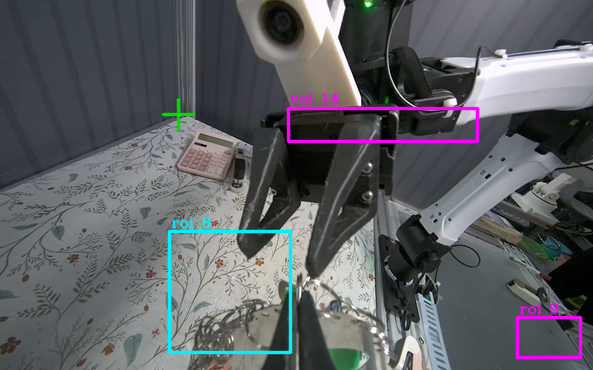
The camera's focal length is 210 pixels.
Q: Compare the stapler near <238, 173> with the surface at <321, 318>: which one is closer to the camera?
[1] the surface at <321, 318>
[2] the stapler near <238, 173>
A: [1]
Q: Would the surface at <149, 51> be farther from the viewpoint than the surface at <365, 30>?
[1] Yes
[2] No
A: [1]
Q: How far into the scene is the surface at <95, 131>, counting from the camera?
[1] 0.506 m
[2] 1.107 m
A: [1]
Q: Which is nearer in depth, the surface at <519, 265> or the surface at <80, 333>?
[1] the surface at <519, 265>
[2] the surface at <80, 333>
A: [2]
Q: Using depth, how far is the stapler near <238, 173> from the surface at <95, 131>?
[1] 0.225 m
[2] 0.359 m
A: [2]
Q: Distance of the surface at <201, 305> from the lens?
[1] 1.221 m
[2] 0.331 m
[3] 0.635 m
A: [2]
